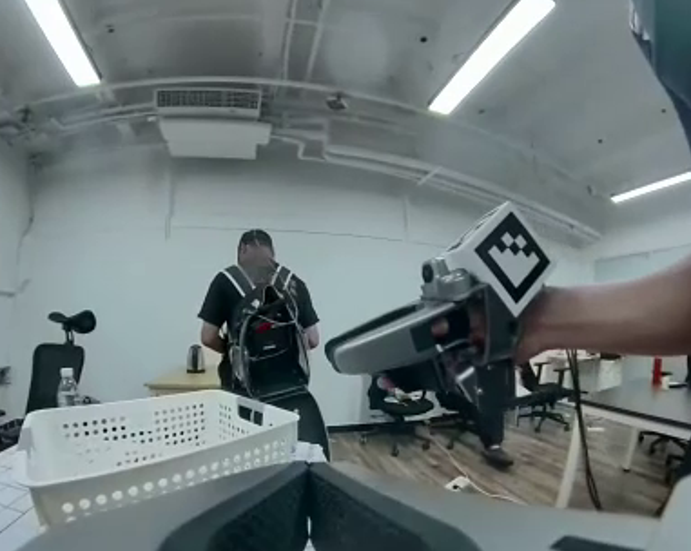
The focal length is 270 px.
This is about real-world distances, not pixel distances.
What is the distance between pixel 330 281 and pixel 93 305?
2479 mm

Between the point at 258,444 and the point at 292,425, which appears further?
the point at 292,425

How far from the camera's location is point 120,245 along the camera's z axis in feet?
7.369

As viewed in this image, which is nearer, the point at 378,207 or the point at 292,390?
the point at 292,390

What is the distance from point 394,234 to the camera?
3.195 m

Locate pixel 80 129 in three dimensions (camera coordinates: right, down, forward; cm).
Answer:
(-286.3, -186.4, 216.0)

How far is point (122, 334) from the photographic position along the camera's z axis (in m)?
2.081

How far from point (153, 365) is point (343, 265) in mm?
2202

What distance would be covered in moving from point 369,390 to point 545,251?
257.3cm

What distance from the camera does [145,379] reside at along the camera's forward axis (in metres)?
2.075

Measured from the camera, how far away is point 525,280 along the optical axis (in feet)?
0.676

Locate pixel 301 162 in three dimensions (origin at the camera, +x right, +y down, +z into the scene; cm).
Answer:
(-45.7, -128.2, 301.7)

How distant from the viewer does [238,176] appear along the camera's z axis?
277.1 centimetres

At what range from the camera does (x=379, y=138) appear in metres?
3.072

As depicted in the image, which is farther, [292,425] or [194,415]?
[194,415]

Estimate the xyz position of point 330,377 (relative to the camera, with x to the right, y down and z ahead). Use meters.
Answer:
(-0.132, 1.050, 2.671)

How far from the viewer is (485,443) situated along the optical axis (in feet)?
6.377

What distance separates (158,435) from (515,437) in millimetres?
3180

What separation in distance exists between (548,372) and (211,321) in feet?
13.873

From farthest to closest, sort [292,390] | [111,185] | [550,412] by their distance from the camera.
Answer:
[550,412]
[111,185]
[292,390]

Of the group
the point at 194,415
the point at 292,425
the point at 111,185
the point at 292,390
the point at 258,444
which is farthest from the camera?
the point at 111,185

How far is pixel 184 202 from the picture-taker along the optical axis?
254.4 cm

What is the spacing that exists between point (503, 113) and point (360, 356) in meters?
4.075
